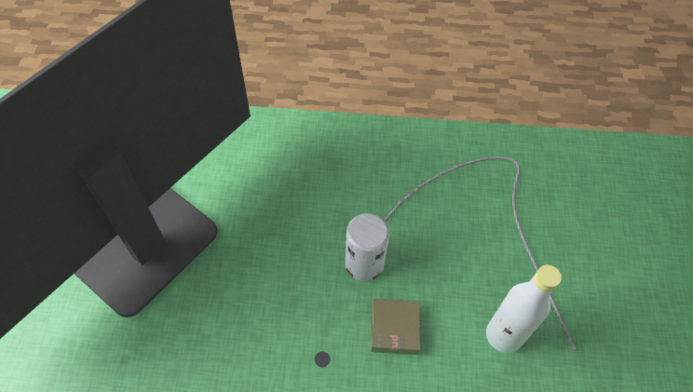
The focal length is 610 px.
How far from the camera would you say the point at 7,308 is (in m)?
0.840

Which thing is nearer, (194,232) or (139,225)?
(139,225)

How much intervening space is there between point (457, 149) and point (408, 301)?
1.117 feet

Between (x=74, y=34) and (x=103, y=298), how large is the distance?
5.779 feet

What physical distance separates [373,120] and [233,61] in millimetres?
346

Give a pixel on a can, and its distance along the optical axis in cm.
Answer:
[366,247], 92.0 cm

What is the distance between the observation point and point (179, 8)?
2.585 feet

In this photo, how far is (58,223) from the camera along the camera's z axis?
2.715 feet

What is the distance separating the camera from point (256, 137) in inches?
46.23

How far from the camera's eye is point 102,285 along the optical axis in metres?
0.997

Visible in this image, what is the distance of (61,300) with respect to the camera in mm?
992

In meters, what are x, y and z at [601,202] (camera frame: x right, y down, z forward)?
(0.461, 0.012, 1.114)

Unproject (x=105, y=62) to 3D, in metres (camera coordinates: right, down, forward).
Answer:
(-0.295, -0.163, 0.736)

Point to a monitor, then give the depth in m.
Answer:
[73, 174], 0.798 m

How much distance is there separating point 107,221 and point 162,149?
0.449ft

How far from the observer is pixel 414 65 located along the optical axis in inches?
92.07

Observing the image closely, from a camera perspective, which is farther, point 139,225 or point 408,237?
point 408,237

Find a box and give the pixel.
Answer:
(396, 327)

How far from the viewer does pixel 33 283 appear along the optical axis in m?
0.854

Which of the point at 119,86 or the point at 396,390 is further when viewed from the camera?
the point at 396,390
